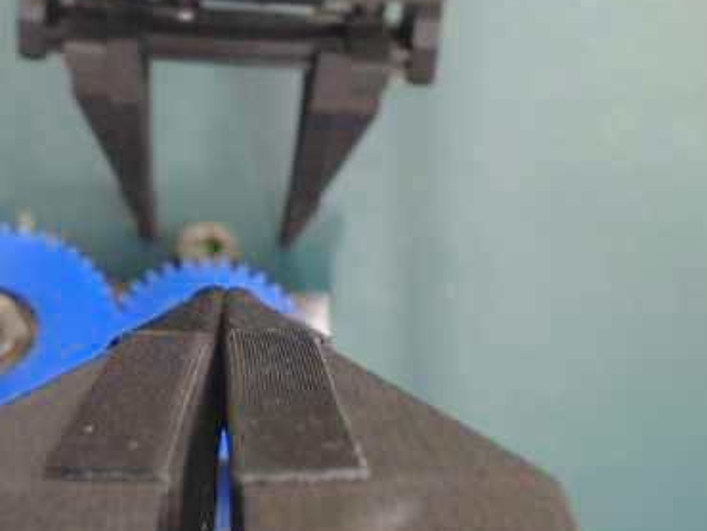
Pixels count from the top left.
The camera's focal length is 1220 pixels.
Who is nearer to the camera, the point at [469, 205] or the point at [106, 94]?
The point at [106, 94] is the nearer one.
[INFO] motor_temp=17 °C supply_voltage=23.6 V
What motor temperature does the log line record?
The log line records a motor temperature of 17 °C.
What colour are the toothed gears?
The toothed gears are bright blue.
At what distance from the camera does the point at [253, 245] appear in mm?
Estimated at 457 mm.
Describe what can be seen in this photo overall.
Dark gripper jaws reach in from the bottom of the view, in front of toothed gears. Further off, a second dark mechanism with two tapered fingers comes down from the top. The background is a plain, pale green-blue surface, and much of the scene is blurry.
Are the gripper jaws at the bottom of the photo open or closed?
Closed, or very nearly so.
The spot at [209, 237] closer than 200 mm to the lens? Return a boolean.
false
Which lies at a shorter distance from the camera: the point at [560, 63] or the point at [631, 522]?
the point at [631, 522]
